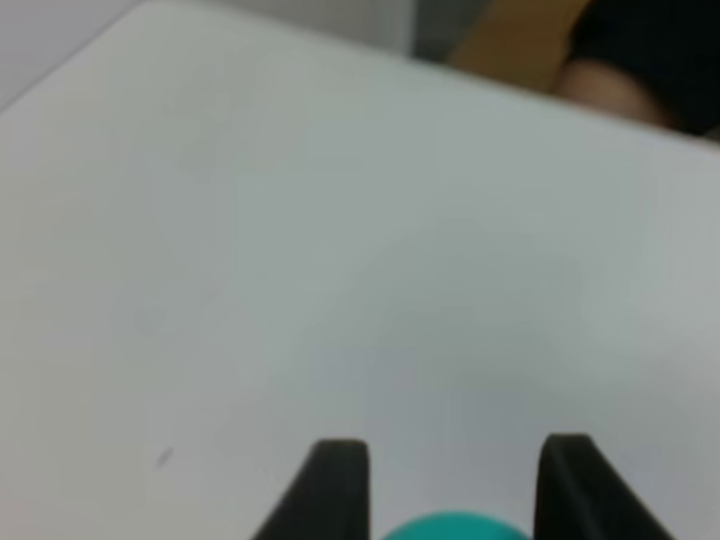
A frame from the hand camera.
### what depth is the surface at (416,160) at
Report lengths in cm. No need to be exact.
61 centimetres

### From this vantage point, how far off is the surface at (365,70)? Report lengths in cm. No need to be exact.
68 centimetres

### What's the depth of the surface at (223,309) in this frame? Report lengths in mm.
523 millimetres

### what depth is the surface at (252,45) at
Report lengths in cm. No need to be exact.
69 centimetres

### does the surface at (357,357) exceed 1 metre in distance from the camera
Nope

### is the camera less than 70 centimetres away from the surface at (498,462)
Yep

